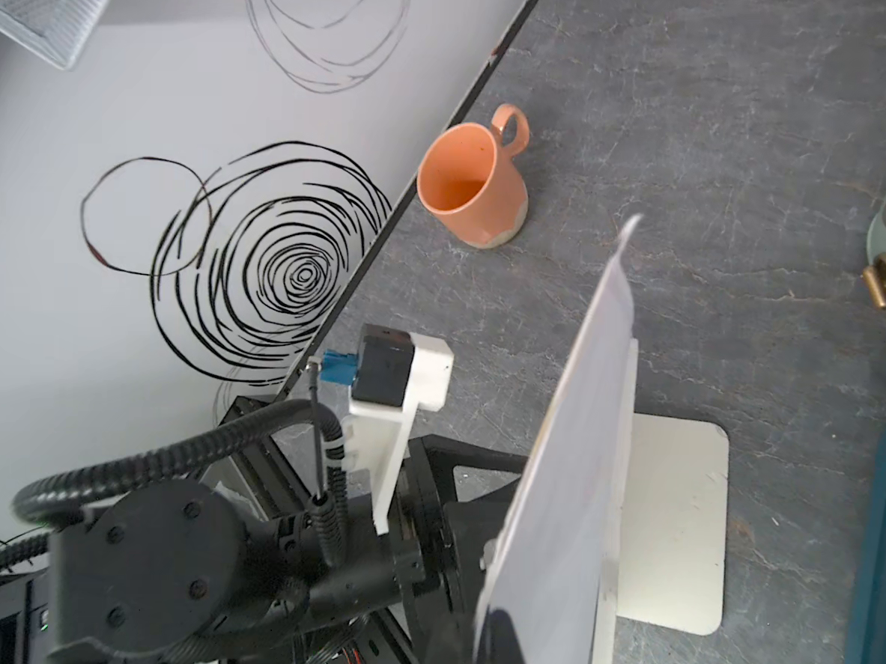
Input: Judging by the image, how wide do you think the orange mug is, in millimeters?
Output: It's about 102 mm across.
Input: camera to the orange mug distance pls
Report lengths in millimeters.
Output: Maybe 507 mm.
